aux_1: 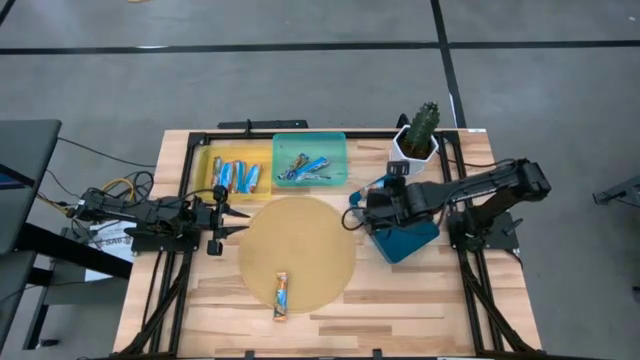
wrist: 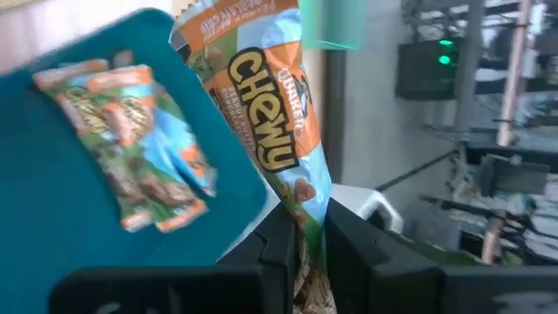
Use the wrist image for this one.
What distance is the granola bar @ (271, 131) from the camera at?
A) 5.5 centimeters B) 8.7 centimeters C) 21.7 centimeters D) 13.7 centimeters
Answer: B
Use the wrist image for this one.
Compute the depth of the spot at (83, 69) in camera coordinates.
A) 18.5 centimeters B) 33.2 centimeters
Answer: A
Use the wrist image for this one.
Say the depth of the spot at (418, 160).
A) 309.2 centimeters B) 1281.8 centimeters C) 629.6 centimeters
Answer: A
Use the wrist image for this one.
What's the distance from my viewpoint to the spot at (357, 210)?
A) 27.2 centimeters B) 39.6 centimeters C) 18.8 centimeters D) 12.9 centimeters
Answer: A
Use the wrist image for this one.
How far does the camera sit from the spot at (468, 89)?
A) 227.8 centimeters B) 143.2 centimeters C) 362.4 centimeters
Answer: A
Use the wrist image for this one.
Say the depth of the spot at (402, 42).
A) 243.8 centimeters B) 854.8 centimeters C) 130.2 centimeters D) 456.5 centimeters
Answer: A
